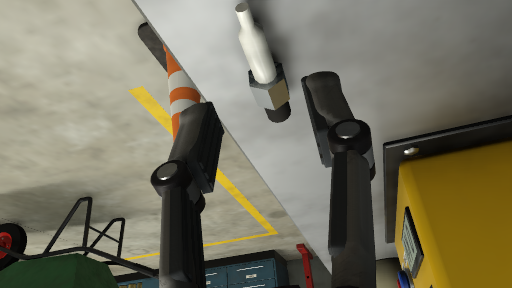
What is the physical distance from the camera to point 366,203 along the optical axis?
0.085 metres

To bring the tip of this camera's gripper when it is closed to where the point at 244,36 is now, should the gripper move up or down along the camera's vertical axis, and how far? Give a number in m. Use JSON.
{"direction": "up", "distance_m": 0.042}

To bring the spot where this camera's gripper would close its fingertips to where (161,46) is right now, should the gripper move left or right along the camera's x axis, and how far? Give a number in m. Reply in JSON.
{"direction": "left", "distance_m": 0.346}

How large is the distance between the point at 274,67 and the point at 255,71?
0.010 meters

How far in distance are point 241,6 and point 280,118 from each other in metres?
0.076

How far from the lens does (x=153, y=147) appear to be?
6.417ft

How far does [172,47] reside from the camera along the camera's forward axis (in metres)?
0.183

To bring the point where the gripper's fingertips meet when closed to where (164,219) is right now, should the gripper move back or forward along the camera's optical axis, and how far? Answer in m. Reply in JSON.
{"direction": "back", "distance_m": 0.034}

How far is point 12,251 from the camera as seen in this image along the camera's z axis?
2423 mm

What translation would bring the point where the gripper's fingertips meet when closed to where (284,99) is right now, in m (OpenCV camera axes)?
(0.014, -0.019, 0.069)

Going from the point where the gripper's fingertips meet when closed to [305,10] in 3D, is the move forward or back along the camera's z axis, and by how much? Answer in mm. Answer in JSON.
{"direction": "forward", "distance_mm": 40}

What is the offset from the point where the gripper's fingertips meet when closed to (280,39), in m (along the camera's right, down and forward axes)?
(0.011, -0.047, 0.054)

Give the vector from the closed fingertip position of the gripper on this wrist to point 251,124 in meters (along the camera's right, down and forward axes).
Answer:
(-0.005, -0.007, 0.117)

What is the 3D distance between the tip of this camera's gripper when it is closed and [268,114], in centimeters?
8.4

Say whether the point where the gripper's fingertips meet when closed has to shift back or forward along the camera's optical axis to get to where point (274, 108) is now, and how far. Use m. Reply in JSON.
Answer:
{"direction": "forward", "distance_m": 0.069}

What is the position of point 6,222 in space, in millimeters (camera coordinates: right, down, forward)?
(-1827, 575, 2672)

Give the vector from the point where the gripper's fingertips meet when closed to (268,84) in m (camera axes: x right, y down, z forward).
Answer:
(0.005, -0.025, 0.057)

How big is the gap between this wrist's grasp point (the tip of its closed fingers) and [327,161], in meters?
0.029

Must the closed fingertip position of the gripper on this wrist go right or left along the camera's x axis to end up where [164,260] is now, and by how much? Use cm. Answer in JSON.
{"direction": "left", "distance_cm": 2.3}
